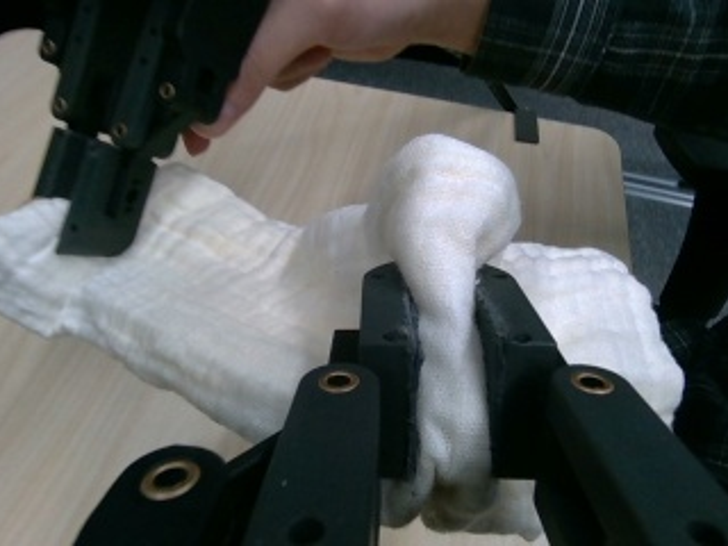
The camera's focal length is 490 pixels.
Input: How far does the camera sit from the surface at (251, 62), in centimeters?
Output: About 18.5 centimeters.
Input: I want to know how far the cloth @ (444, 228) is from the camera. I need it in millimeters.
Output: About 107 millimeters.
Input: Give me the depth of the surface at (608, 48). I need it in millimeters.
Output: About 222 millimeters.
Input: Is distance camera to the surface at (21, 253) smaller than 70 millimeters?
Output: No.
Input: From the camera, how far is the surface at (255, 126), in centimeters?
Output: About 43.1 centimeters.
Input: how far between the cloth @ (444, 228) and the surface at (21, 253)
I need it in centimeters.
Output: About 13.9 centimeters.
